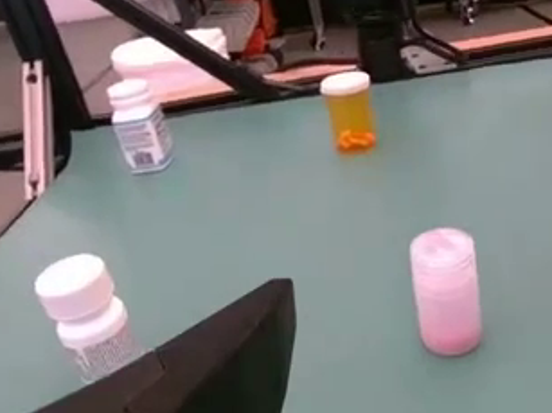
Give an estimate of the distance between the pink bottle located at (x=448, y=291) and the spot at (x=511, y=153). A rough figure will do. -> 24 centimeters
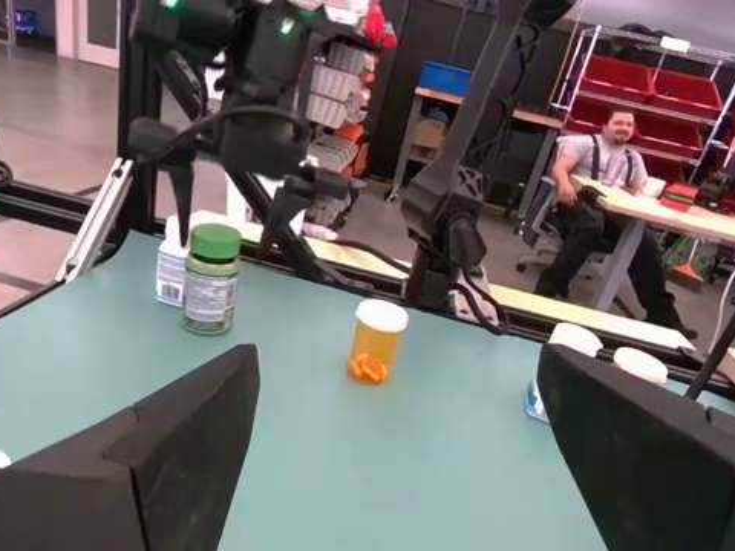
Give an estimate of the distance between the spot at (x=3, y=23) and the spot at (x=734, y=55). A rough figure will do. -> 639 centimeters
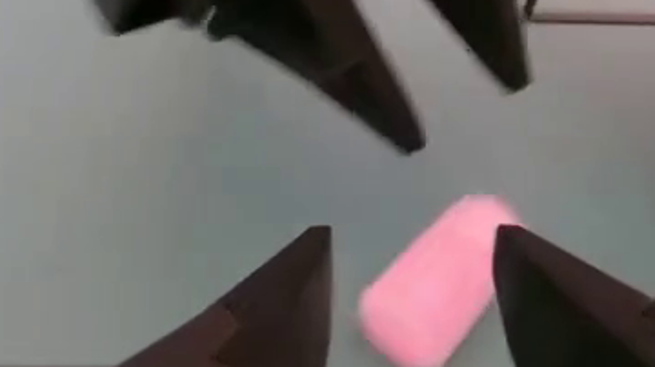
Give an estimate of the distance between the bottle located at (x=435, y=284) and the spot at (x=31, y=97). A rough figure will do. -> 19 centimeters
